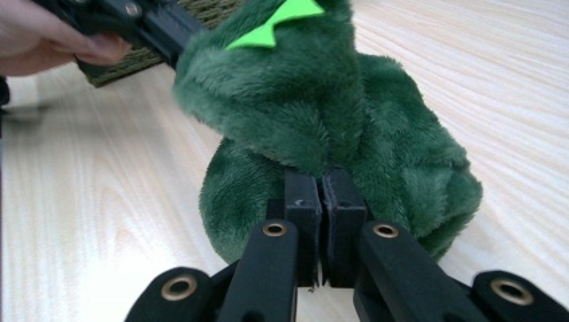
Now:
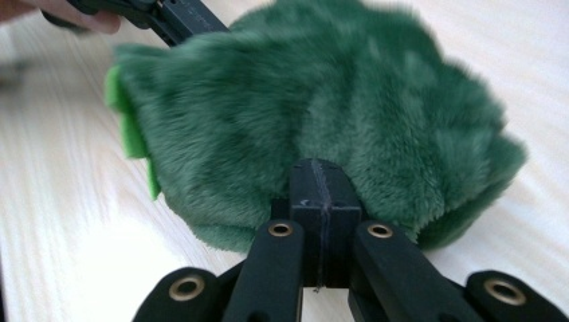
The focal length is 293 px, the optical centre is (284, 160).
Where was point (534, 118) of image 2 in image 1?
[494, 173]
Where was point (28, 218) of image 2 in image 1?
[32, 252]
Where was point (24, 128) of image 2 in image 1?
[37, 167]
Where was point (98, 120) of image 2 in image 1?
[105, 162]
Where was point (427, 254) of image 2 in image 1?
hidden
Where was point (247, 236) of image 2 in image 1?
hidden
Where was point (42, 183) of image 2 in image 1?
[48, 219]
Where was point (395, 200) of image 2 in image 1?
hidden
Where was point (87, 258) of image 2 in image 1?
[84, 292]
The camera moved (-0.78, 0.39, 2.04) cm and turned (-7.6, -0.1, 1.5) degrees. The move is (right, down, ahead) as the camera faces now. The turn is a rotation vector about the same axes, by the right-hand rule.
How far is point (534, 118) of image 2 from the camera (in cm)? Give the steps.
Same point in image 1: (494, 173)
Lens distortion: small
With the camera's turn undone = (494, 173) rotated by (7.6, 0.1, -1.5) degrees = (495, 129)
Disparity in x = 495 − 534 = -39 px
Pixels from centre = 495 − 284 = 211 px
Depth = (focal length × move right − pixels from centre × move ahead) ÷ disparity = (293 × (-0.78) − 211 × 2.04) ÷ (-39) = (-228.54 − 430.44) ÷ (-39) = -658.98 ÷ (-39) = 16.9 cm
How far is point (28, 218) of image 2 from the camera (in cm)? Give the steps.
Same point in image 1: (32, 252)
Lens distortion: small
With the camera's turn undone = (32, 252) rotated by (7.6, 0.1, -1.5) degrees = (43, 217)
Disparity in x = 43 − 28 = 15 px
Pixels from centre = 43 − 284 = -241 px
Depth = (focal length × move right − pixels from centre × move ahead) ÷ disparity = (293 × (-0.78) − (-241) × 2.04) ÷ 15 = (-228.54 − (-491.64)) ÷ 15 = 263.1 ÷ 15 = 17.5 cm
